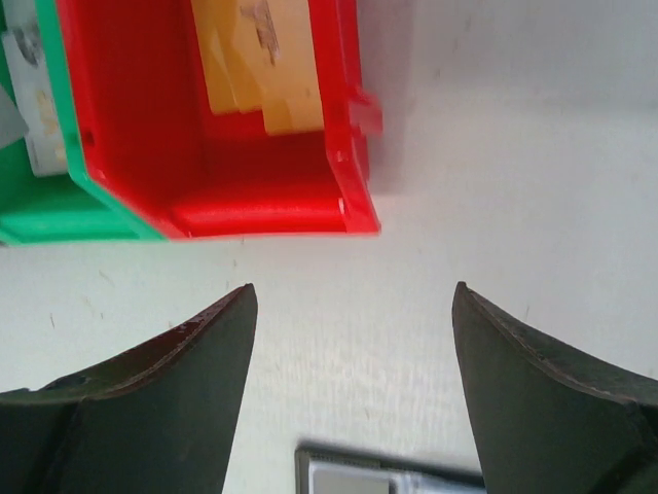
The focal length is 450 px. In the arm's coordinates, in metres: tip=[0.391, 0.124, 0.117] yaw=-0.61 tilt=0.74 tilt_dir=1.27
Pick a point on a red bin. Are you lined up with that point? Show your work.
Red bin: pixel (266, 216)
Spot straight below the gripper: (404, 241)
Gap right in the picture ≈ -0.062 m
Gap up in the picture ≈ 0.017 m
Picture right, in the arm's axes = (cos(yaw), sin(yaw)) = (cos(-0.61), sin(-0.61)) = (0.820, -0.573)
Picture up, in the arm's axes = (-sin(yaw), cos(yaw)) = (0.573, 0.820)
Move = gap right · picture right + gap up · picture up = -0.062 · (0.820, -0.573) + 0.017 · (0.573, 0.820) = (-0.041, 0.049) m
Goal = tip + move = (0.391, 0.124) + (-0.041, 0.049) = (0.350, 0.173) m
Distance to move = √((-0.041)² + 0.049²) = 0.064 m
Lined up (within 0.02 m)? 0.064 ≥ 0.02, so no
